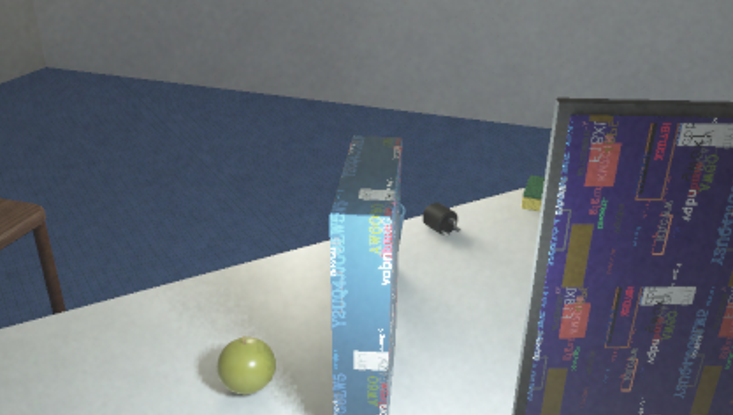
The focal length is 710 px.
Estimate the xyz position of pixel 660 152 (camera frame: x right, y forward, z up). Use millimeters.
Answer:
(200, 470, 38)

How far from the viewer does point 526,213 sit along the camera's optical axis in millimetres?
1212

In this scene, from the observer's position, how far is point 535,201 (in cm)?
121.3

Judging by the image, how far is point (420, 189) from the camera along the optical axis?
109.99 inches

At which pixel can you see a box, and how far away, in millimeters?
(364, 292), 632 millimeters

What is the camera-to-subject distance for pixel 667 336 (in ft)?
1.77

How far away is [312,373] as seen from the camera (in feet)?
2.73

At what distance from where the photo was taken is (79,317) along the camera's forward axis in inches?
36.82

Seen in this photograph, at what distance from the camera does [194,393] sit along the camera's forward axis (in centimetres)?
80.4

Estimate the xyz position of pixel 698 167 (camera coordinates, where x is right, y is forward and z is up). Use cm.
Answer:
(23.1, 47.5, 2.8)

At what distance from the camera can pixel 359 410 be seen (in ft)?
2.27
